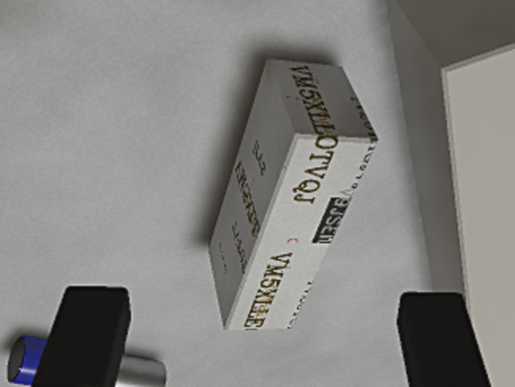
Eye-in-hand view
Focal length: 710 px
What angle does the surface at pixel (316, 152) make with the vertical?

90 degrees

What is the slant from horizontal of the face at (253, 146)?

90 degrees

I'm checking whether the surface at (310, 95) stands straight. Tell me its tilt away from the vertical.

0 degrees

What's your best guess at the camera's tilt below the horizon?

43 degrees

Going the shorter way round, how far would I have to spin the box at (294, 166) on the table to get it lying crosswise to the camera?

75 degrees

